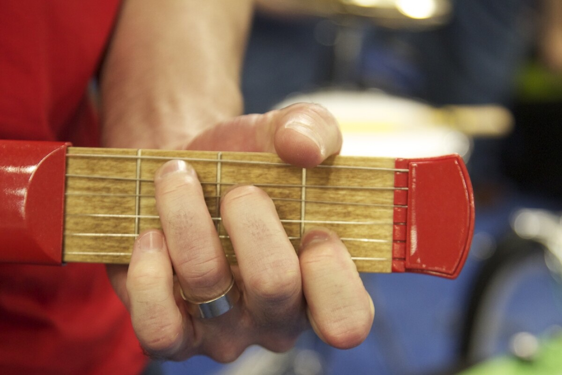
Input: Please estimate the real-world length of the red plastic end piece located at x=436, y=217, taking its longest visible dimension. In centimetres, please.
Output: Estimated 5 cm.
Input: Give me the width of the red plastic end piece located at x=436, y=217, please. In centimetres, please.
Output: Something like 3 cm.
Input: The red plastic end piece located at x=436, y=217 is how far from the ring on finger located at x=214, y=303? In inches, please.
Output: ~4 in
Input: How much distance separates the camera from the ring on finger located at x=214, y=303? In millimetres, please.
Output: 314 mm, roughly.
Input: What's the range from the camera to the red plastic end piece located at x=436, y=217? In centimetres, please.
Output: The red plastic end piece located at x=436, y=217 sits about 30 cm away.
